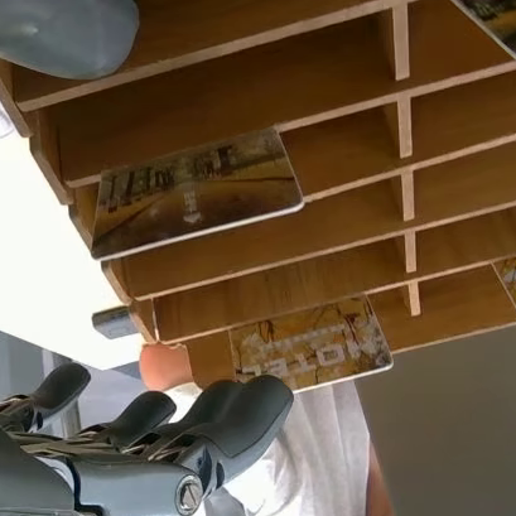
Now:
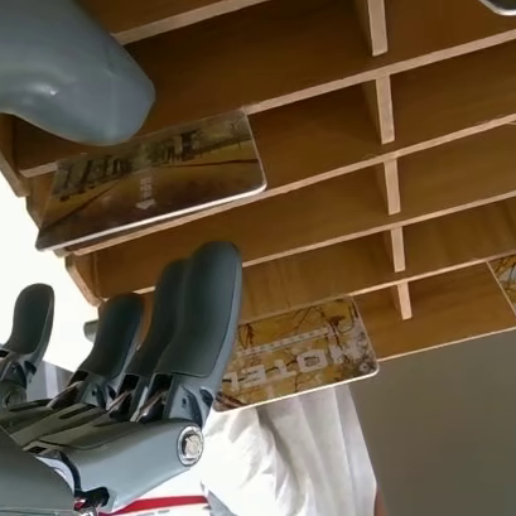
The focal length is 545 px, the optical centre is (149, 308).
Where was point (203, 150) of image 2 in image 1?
[241, 166]
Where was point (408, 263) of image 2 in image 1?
[419, 264]
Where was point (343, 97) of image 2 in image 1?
[366, 116]
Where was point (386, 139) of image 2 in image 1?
[404, 153]
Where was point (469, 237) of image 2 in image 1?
[476, 241]
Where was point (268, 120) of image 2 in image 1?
[297, 135]
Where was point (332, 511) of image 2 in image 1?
[328, 494]
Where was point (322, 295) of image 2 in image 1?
[338, 294]
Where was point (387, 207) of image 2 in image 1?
[403, 214]
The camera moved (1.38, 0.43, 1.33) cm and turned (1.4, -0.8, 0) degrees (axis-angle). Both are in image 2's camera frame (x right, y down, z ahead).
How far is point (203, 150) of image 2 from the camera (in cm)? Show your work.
Match in image 1: (241, 166)
Lens distortion: small
Without the rotation = (241, 166) rotated by (-1.4, 0.8, 0) degrees = (248, 180)
Parallax in x = 248 − 203 = 45 px
Pixels from centre = 248 − 149 = 99 px
Depth = (focal length × move right − pixels from centre × move ahead) ÷ parallax = (545 × 1.38 − 99 × 1.33) ÷ 45 = (752.1 − 131.67) ÷ 45 = 620.43 ÷ 45 = 13.8 cm
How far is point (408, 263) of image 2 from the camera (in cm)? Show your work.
Match in image 1: (419, 264)
Lens distortion: small
Without the rotation = (419, 264) rotated by (-1.4, 0.8, 0) degrees = (428, 277)
Parallax in x = 428 − 408 = 20 px
Pixels from centre = 428 − 149 = 279 px
Depth = (focal length × move right − pixels from centre × move ahead) ÷ parallax = (545 × 1.38 − 279 × 1.33) ÷ 20 = (752.1 − 371.07) ÷ 20 = 381.03 ÷ 20 = 19.1 cm
